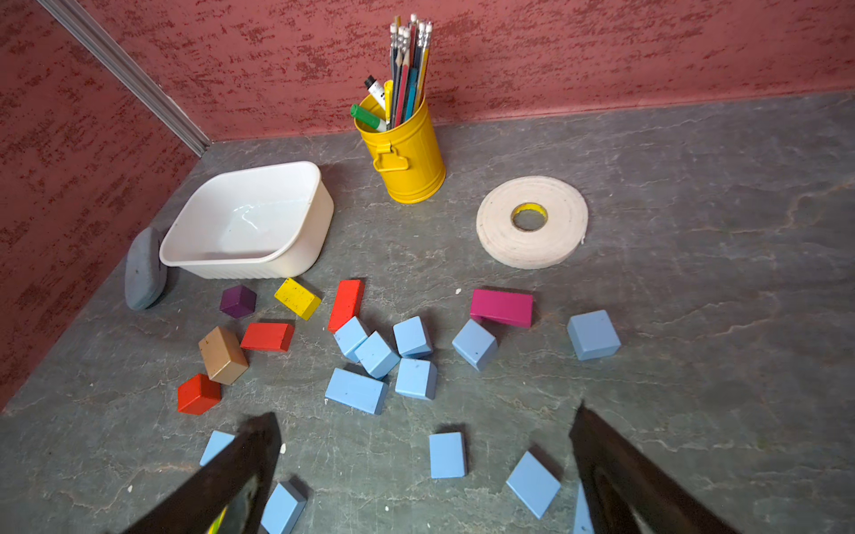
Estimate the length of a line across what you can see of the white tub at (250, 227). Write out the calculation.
True size ≈ 25.5 cm
Edge pixels: (168, 231), (331, 215)
Size in the image = √((331 − 168)² + (231 − 215)²) = 164 px
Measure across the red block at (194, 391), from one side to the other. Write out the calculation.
True size ≈ 3.8 cm
Edge pixels: (188, 381), (207, 410)
Size in the image = √((207 − 188)² + (410 − 381)²) = 35 px
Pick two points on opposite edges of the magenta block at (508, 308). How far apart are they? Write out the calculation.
True size ≈ 6.0 cm
Edge pixels: (471, 304), (532, 311)
Size in the image = √((532 − 471)² + (311 − 304)²) = 61 px
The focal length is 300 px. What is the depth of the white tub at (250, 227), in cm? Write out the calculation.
Distance = focal length × true size ÷ size in the image = 300 × 25.5 ÷ 164 = 46.6 cm
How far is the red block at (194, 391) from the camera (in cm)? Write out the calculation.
Distance = focal length × true size ÷ size in the image = 300 × 3.8 ÷ 35 = 32.6 cm
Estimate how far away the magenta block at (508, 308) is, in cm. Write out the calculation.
Distance = focal length × true size ÷ size in the image = 300 × 6.0 ÷ 61 = 29.5 cm
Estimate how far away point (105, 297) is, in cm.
52.4
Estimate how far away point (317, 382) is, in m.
0.33
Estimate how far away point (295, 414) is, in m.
0.32
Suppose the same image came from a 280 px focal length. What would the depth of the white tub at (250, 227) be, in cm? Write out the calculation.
Distance = focal length × true size ÷ size in the image = 280 × 25.5 ÷ 164 = 43.5 cm
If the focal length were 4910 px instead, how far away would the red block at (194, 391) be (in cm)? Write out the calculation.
Distance = focal length × true size ÷ size in the image = 4910 × 3.8 ÷ 35 = 533.1 cm
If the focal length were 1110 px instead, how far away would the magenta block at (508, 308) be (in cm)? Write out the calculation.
Distance = focal length × true size ÷ size in the image = 1110 × 6.0 ÷ 61 = 109.2 cm
